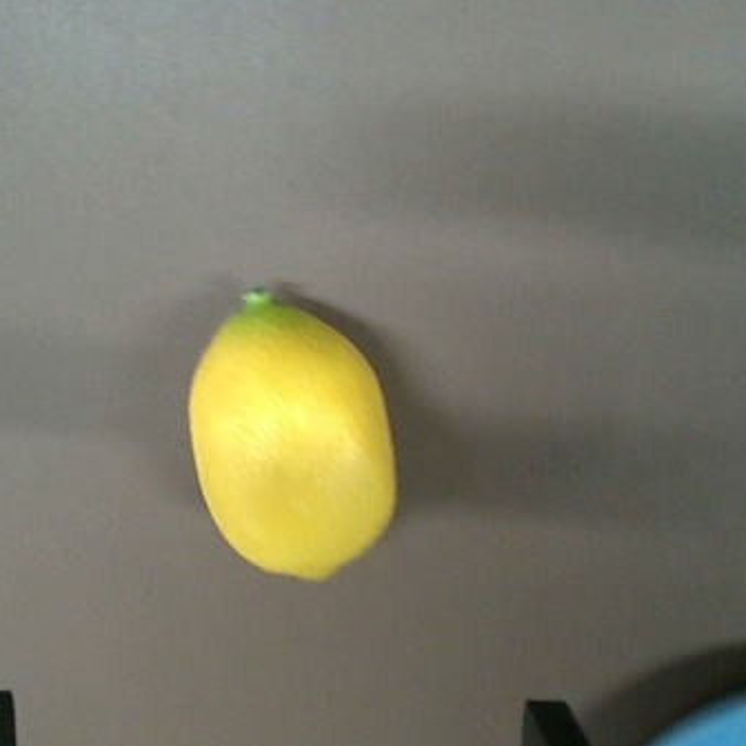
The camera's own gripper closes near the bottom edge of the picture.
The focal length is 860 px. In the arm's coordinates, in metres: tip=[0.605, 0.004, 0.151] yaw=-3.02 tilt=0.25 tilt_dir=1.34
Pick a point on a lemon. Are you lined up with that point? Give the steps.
Lemon: at (289, 434)
Spot straight below the gripper: (317, 520)
Error right in the picture ≈ -0.008 m
Error up in the picture ≈ 0.027 m
Picture right, in the arm's axes = (cos(yaw), sin(yaw)) = (cos(-3.02), sin(-3.02)) = (-0.993, -0.121)
Picture up, in the arm's axes = (-sin(yaw), cos(yaw)) = (0.121, -0.993)
Move = error right * picture right + error up * picture up = -0.008 * (-0.993, -0.121) + 0.027 * (0.121, -0.993) = (0.011, -0.026) m
New position = tip + move = (0.605, 0.004) + (0.011, -0.026) = (0.616, -0.022) m
Length of the move = sqrt(0.011^2 + (-0.026)^2) = 0.028 m
Lined up (within 0.02 m)? 0.028 >= 0.02, so no
